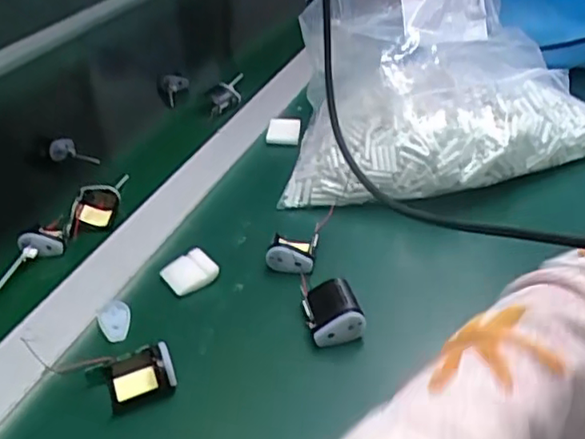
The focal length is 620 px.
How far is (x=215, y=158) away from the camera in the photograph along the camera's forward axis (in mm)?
1064

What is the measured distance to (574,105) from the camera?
22.91 inches

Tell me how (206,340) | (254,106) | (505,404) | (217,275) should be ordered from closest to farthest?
(505,404) → (206,340) → (217,275) → (254,106)

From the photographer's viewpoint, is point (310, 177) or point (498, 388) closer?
point (498, 388)

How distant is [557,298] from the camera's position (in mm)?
263

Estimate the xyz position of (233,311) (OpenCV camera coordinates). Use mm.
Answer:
(-44, 68, 458)

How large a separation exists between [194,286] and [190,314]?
0.024 meters

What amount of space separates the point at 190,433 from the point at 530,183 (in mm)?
372

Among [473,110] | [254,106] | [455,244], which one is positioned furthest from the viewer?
[254,106]

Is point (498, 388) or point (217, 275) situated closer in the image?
point (498, 388)

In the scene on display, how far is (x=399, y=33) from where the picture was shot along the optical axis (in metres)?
0.531

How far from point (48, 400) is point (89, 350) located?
43 millimetres

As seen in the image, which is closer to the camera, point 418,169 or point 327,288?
point 327,288

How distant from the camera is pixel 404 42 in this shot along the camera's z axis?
20.95 inches

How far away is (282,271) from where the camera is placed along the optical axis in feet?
1.573

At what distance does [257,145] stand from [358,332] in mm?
300

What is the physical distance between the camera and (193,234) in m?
0.519

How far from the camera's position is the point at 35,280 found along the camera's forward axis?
0.542 meters

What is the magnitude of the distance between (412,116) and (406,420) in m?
0.356

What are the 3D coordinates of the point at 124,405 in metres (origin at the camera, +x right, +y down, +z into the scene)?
(-0.103, 0.114, 0.381)

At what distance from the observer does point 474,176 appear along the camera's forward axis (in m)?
0.521

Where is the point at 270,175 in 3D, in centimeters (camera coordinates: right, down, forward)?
(-2.1, -4.4, 61.3)

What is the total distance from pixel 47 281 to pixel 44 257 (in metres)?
0.025
